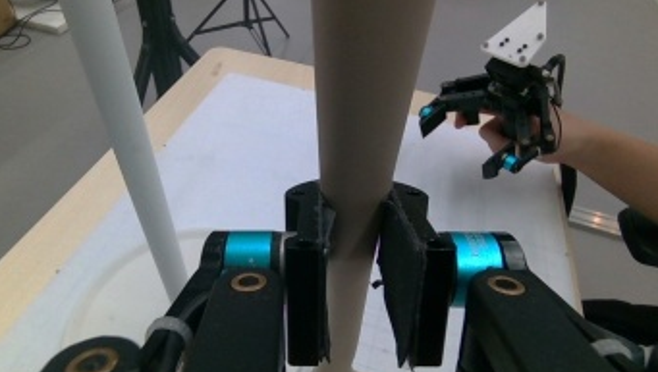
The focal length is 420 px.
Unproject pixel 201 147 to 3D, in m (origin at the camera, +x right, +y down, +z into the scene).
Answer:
(-0.165, -0.050, 0.537)

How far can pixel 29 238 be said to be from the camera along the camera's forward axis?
1.419ft

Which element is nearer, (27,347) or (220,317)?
(220,317)

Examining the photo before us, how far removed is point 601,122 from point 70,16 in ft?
6.60

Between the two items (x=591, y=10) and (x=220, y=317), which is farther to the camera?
(x=591, y=10)

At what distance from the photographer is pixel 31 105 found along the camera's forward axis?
60.02 inches

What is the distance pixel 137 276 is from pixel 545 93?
0.45 metres

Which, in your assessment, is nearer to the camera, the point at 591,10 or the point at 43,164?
the point at 43,164

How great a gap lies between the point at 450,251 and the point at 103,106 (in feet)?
0.57

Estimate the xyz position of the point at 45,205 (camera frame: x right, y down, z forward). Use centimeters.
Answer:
(-85.4, 5.8, 121.9)

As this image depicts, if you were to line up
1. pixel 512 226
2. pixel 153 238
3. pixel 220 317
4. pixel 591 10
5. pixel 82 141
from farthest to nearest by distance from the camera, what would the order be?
1. pixel 591 10
2. pixel 82 141
3. pixel 512 226
4. pixel 153 238
5. pixel 220 317

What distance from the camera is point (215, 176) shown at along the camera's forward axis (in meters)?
0.50

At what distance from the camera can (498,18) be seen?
2.38 m

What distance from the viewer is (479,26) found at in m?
2.30

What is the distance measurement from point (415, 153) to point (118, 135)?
0.44 m

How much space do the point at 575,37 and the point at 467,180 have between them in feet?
7.33

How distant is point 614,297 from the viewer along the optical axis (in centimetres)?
123.5

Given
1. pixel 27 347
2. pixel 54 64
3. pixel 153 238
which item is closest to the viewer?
pixel 153 238

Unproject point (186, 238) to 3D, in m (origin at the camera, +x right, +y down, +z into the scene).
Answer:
(-0.147, 0.054, 0.423)

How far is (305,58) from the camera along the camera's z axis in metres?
1.90

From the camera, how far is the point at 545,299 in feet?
0.22

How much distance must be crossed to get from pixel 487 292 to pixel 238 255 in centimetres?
4.5

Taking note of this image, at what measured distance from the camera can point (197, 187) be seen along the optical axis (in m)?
0.49
